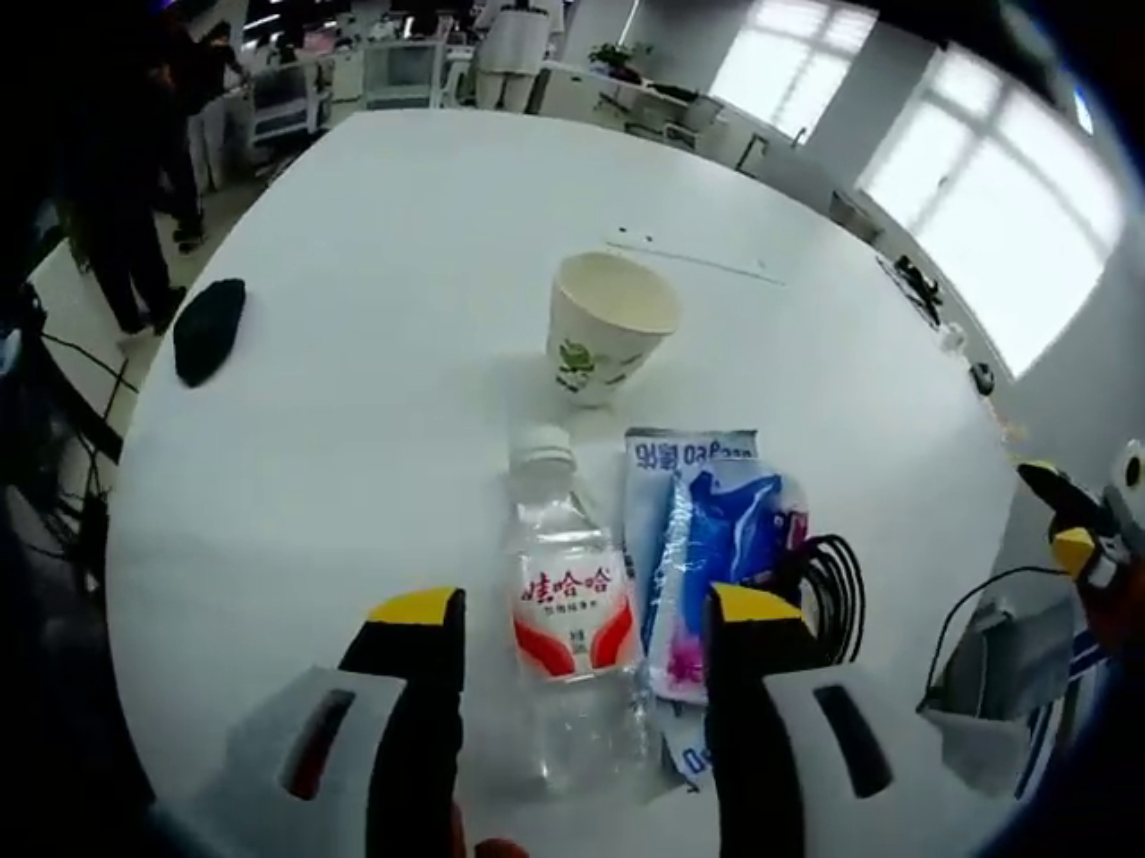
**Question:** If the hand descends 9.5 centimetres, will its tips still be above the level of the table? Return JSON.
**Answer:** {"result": false}

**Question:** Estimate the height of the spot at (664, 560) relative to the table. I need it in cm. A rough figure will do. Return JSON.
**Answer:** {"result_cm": 2}

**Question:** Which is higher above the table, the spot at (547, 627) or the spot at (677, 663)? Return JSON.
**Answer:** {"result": "spot at (547, 627)"}

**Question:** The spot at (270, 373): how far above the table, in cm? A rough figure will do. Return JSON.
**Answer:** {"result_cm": 0}

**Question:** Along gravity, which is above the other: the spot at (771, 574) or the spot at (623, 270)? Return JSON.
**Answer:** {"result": "spot at (623, 270)"}

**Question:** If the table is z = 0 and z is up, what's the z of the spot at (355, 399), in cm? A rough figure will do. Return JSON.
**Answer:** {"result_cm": 0}

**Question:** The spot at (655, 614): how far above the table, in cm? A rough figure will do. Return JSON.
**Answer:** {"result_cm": 2}

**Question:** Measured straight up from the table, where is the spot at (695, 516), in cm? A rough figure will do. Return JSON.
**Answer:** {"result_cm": 2}

